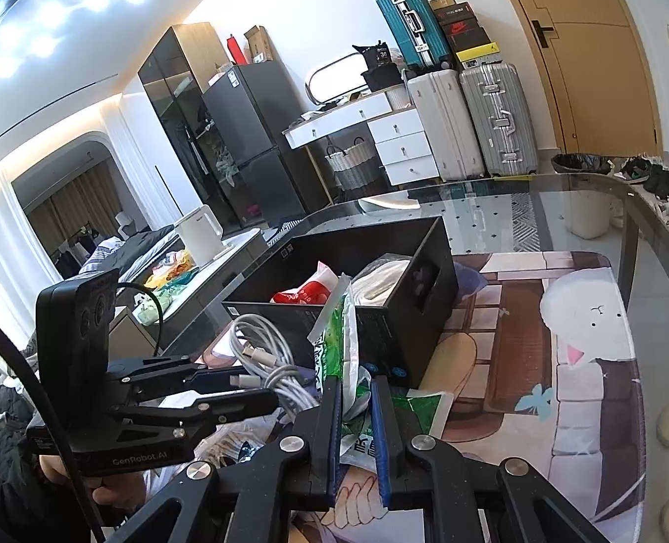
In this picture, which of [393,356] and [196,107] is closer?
[393,356]

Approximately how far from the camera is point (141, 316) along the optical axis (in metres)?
0.884

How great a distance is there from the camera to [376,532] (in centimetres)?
11.6

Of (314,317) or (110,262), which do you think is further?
(110,262)

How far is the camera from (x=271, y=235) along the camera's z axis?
254.4 centimetres

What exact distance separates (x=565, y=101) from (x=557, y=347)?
2.268 metres

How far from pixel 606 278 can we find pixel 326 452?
27.3 centimetres

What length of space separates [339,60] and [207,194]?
187.4 centimetres

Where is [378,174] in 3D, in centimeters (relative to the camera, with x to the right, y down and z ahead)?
(30.9, -71.4, 212.5)

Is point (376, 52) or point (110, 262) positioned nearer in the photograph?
point (376, 52)

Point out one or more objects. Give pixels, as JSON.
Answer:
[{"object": "cable", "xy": [261, 349]}, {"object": "glass table", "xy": [588, 206]}]

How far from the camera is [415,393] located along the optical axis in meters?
0.189

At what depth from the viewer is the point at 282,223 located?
262.8 cm

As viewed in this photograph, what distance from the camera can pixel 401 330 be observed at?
0.170 m

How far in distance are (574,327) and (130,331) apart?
93.2 cm

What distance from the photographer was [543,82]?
4.626 feet

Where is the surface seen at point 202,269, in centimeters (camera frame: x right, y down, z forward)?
(-53.6, -2.1, 116.0)

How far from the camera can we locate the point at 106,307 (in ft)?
0.555
